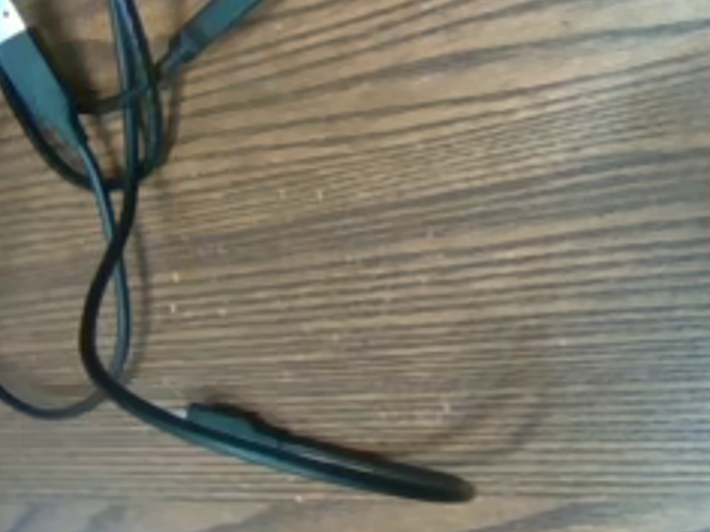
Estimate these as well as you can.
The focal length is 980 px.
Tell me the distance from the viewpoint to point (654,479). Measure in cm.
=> 24.8 cm
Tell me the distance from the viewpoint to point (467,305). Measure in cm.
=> 26.3 cm
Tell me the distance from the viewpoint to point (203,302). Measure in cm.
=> 31.4 cm
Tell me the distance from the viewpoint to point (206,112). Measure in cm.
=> 29.1 cm
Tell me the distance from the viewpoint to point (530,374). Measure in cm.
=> 25.9 cm
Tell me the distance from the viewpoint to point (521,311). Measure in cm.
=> 25.5 cm
